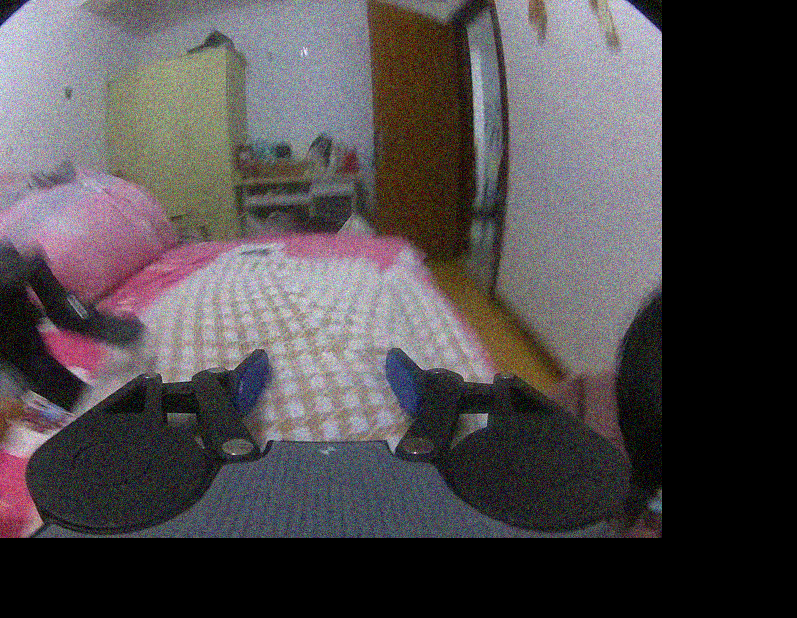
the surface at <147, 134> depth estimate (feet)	6
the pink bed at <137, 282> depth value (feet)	3
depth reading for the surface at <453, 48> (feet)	6
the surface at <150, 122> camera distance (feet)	5
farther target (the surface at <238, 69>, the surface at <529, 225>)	surface at <238, 69>
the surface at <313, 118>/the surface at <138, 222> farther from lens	surface at <313, 118>
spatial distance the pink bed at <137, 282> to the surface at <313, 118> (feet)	6
